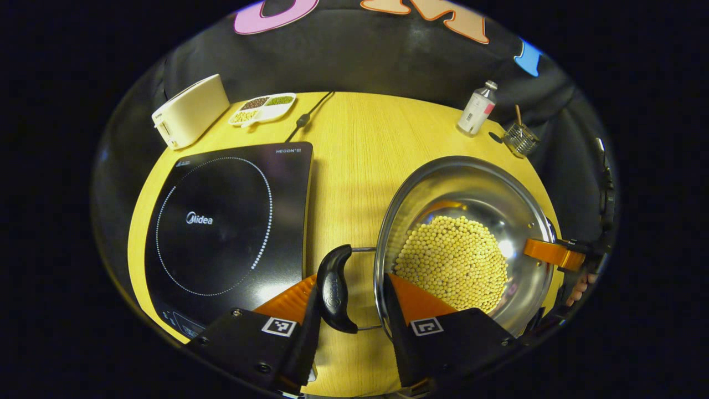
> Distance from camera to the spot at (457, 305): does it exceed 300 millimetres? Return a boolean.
false
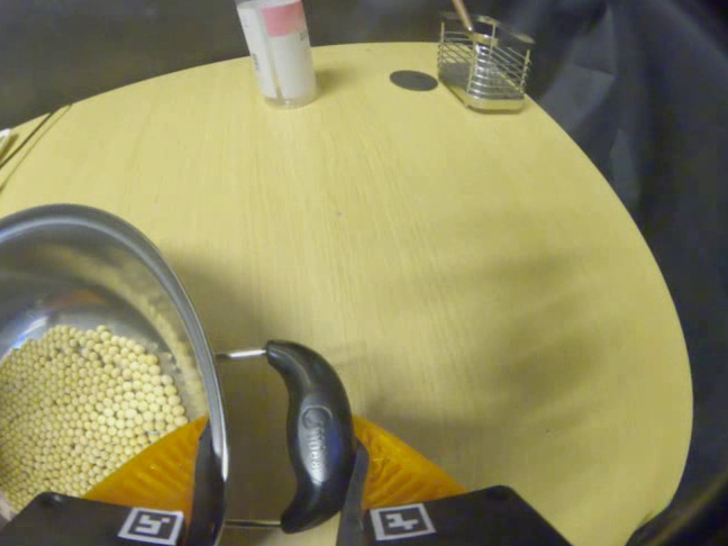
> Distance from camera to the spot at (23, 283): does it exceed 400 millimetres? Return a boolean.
false
